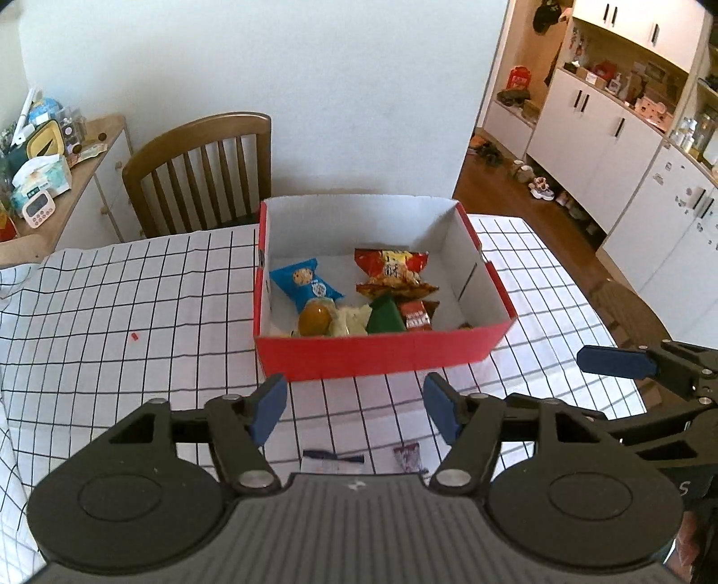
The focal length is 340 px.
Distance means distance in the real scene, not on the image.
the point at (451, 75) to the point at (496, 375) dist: 108 cm
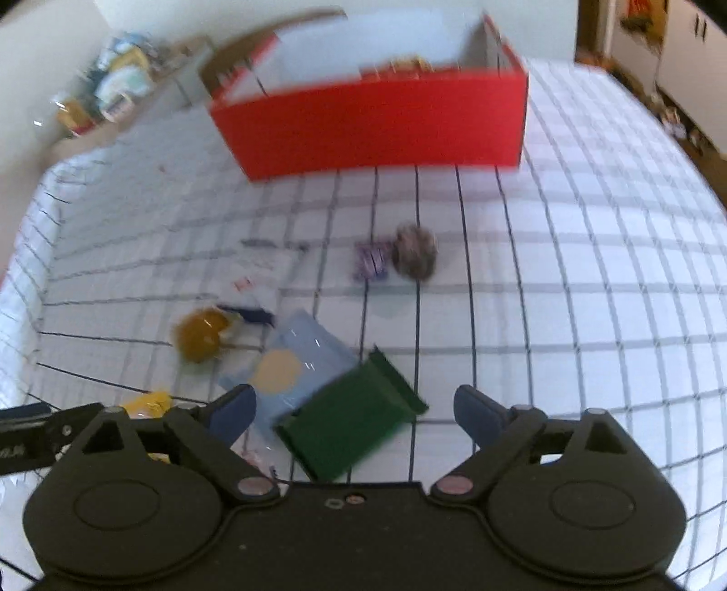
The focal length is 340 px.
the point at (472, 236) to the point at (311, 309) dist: 14 cm
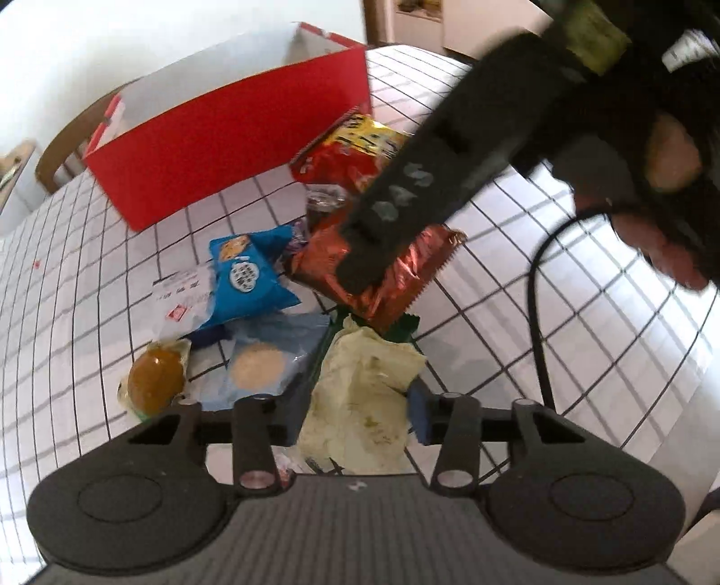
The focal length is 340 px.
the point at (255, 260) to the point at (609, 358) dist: 25 cm
